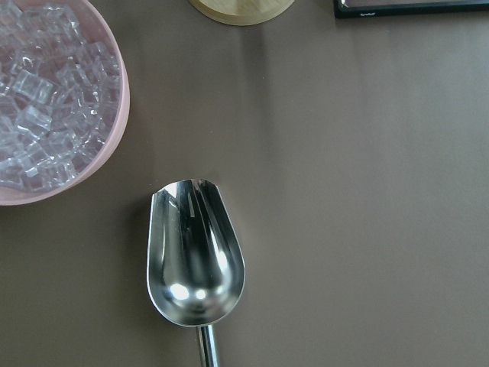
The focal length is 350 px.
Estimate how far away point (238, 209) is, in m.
0.391
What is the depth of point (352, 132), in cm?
39.3
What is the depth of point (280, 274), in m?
0.388
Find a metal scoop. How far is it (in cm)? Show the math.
Location: (195, 264)
Edge pixels: (147, 273), (244, 273)
Size in pixels = 244 - 147 = 97 px
True size ~ 9.7 cm
Distance from the camera = focal length * true size / size in pixels = 350 * 9.7 / 97 = 35.0 cm
